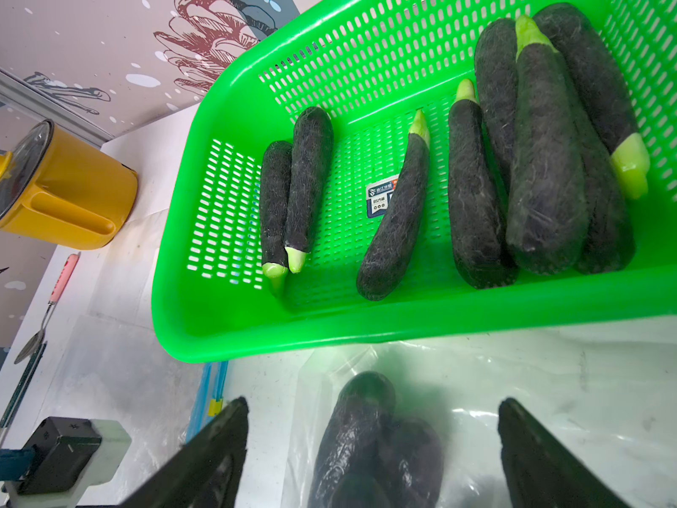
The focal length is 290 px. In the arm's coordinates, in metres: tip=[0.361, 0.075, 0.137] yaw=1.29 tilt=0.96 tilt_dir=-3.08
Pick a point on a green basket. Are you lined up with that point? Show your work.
Green basket: at (368, 59)
Spot straight below the gripper: (451, 401)
Gap right in the image ≈ -0.036 m
Gap up in the image ≈ 0.266 m
Image right, in the arm's axes = (cos(yaw), sin(yaw)) = (cos(1.29), sin(1.29)) = (0.277, 0.961)
Image up, in the arm's axes = (-sin(yaw), cos(yaw)) = (-0.961, 0.277)
Move = gap right × image right + gap up × image up = -0.036 × (0.277, 0.961) + 0.266 × (-0.961, 0.277) = (-0.266, 0.039) m
Target = tip + move = (0.361, 0.075) + (-0.266, 0.039) = (0.095, 0.114) m
Distance to move = √((-0.266)² + 0.039²) = 0.269 m
Lined up (within 0.02 m)? 0.269 ≥ 0.02, so no
